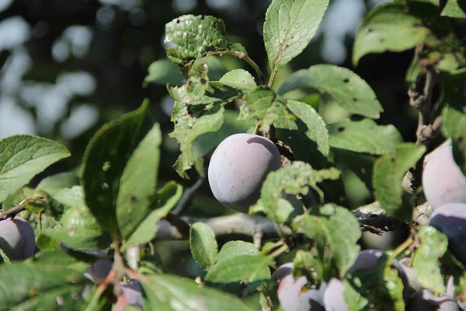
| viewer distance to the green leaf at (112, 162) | 417 mm |
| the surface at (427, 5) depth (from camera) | 507 mm |
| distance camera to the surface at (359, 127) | 554 mm |
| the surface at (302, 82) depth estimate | 579 mm |
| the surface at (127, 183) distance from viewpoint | 418 mm |
